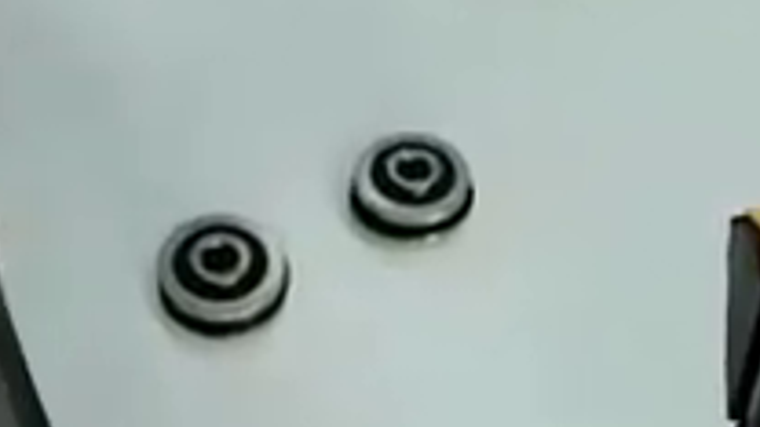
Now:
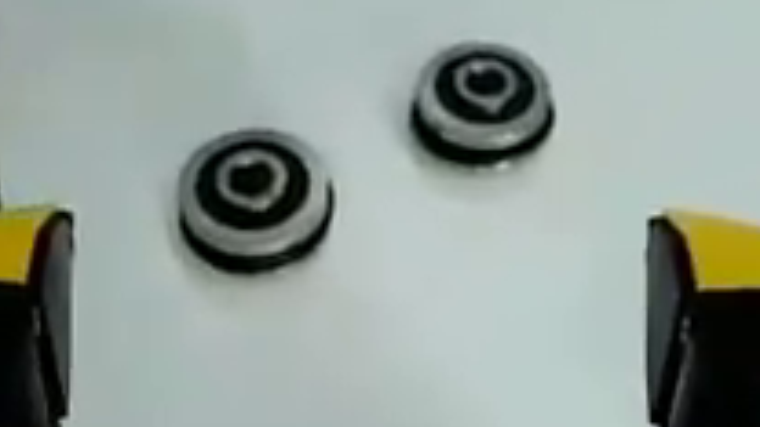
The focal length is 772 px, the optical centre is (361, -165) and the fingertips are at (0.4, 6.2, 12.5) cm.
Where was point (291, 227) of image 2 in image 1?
[255, 297]
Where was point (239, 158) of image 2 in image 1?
[208, 241]
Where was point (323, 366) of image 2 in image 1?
[290, 423]
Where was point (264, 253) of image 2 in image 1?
[233, 319]
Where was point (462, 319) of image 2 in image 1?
[403, 371]
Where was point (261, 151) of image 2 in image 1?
[226, 234]
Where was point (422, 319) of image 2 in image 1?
[369, 372]
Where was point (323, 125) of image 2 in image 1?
[272, 205]
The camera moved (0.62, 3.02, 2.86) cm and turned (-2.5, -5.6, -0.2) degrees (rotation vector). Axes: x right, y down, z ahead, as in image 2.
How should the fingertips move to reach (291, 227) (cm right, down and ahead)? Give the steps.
Match in image 1: (255, 297)
Lens distortion: too large to triangulate
Depth by eye ≈ 18.4 cm
Right of the camera ≈ -1.8 cm
Down from the camera ≈ 10.3 cm
Offset = (right, down, depth) - fingertips = (-1.8, 10.3, 18.4) - (0.4, 6.2, 12.5) = (-2.2, 4.1, 5.9) cm
Is that point where the fingertips would close? no
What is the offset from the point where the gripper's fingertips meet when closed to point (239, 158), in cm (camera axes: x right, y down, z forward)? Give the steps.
Match in image 1: (208, 241)
Lens distortion: too large to triangulate
Depth by eye ≈ 20.2 cm
Right of the camera ≈ -3.4 cm
Down from the camera ≈ 9.1 cm
Offset = (right, down, depth) - fingertips = (-3.4, 9.1, 20.2) - (0.4, 6.2, 12.5) = (-3.8, 2.9, 7.7) cm
Is that point where the fingertips would close? no
